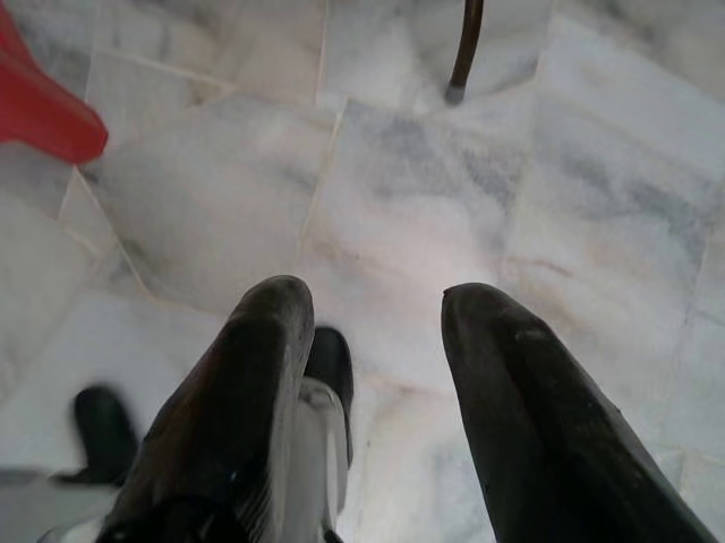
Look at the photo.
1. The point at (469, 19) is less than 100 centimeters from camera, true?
yes
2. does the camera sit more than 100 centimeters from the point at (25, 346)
no
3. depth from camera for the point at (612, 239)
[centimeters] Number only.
65.1
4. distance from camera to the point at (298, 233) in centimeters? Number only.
62.8
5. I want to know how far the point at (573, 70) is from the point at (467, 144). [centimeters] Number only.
19.7
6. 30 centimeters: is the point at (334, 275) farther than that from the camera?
yes
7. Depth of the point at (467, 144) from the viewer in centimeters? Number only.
64.7
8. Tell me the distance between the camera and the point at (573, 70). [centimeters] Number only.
66.2
